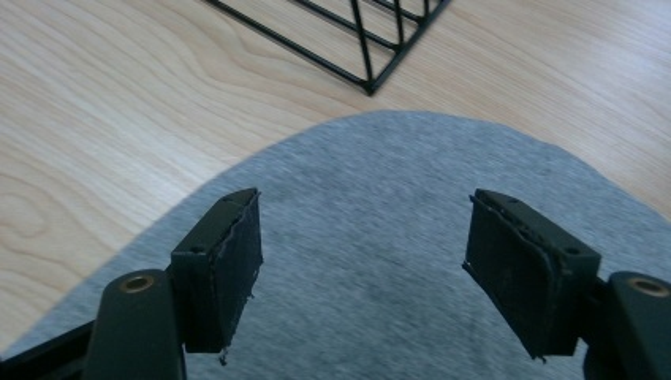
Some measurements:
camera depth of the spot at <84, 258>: 4.8 in
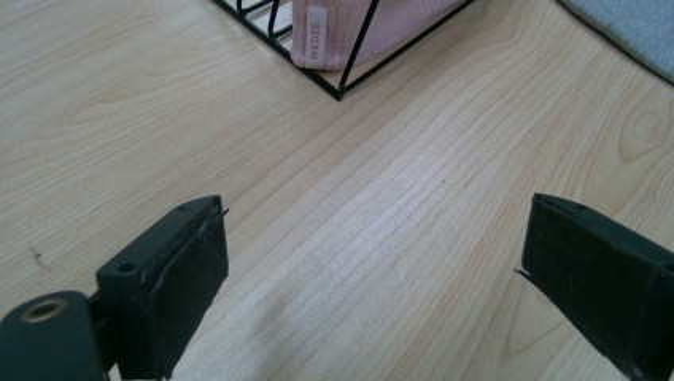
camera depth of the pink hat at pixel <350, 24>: 7.1 in
